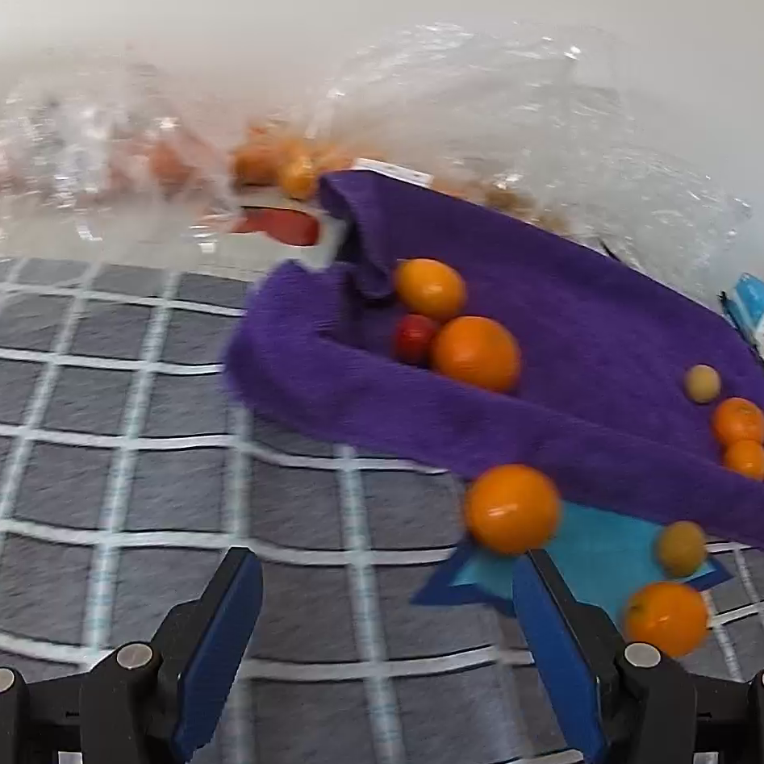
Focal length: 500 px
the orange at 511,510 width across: 1.4 inches
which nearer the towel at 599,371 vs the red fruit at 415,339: the red fruit
